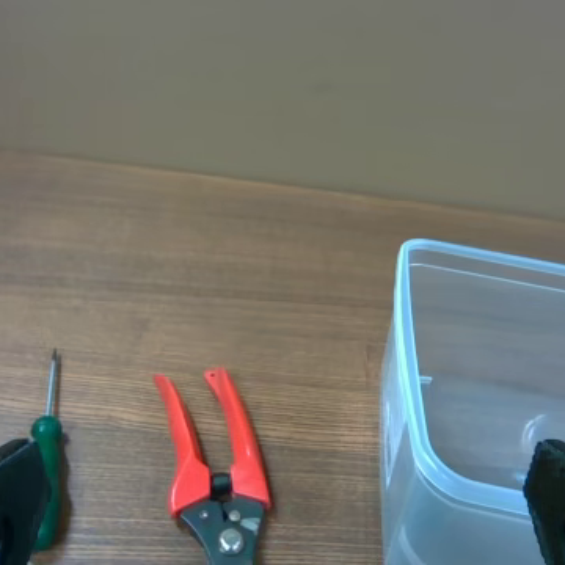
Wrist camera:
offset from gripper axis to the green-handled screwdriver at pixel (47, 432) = 13.2 centimeters to the left / 12.1 centimeters down
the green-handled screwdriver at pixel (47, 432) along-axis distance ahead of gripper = 14.0 centimeters
